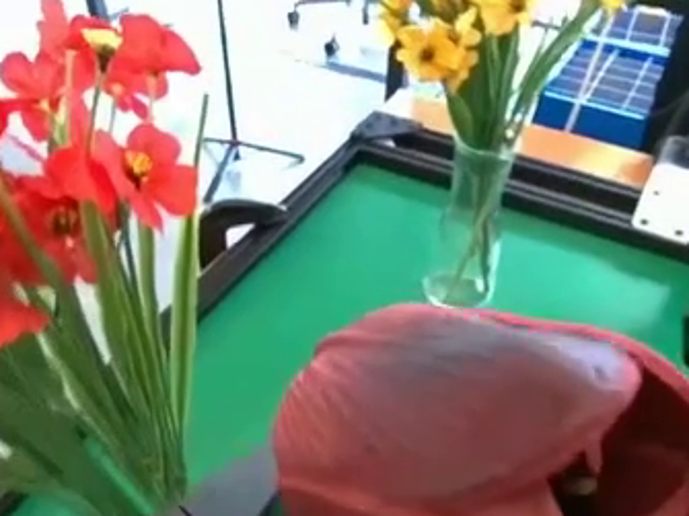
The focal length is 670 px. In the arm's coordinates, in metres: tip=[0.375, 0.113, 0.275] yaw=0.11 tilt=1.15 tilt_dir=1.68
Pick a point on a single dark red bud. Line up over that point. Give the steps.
Single dark red bud: pixel (498, 467)
Spot straight below the gripper: below the picture
Gap right in the picture ≈ 0.005 m
Gap up in the picture ≈ -0.029 m (measured parallel to the ground, though from here the point appears above the landing spot)
Picture right, in the arm's axes = (cos(yaw), sin(yaw)) = (cos(0.11), sin(0.11)) = (0.994, 0.110)
Picture up, in the arm's axes = (-sin(yaw), cos(yaw)) = (-0.110, 0.994)
Move = gap right × picture right + gap up × picture up = 0.005 × (0.994, 0.110) + (-0.029) × (-0.110, 0.994) = (0.008, -0.028) m
New position = tip + move = (0.375, 0.113) + (0.008, -0.028) = (0.383, 0.085) m
Distance to move = √(0.008² + (-0.028)²) = 0.029 m
Lined up already (within 0.02 m)? 0.029 ≥ 0.02, so no
